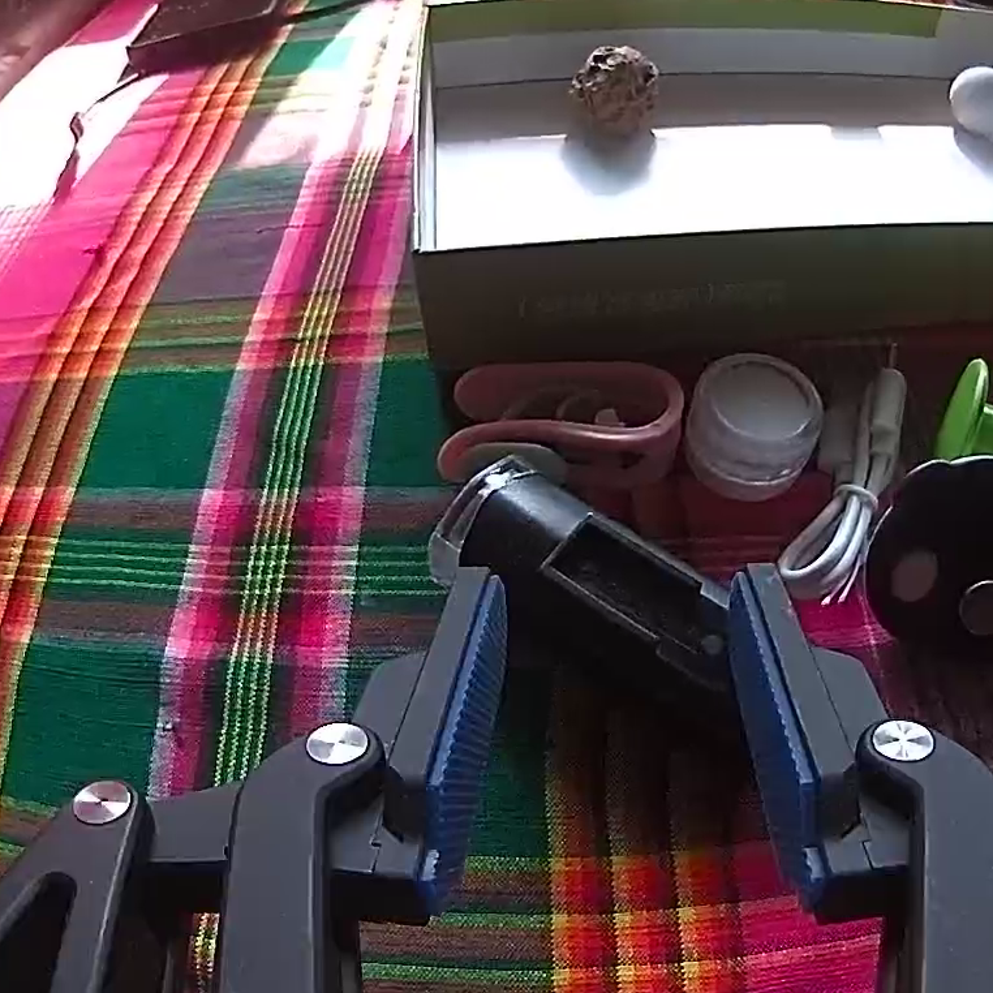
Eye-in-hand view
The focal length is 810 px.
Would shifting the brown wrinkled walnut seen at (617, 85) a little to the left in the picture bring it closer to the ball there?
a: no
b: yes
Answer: a
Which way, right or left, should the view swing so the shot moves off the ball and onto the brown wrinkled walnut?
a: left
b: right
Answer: a
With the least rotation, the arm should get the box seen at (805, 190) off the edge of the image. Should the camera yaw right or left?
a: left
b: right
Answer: a
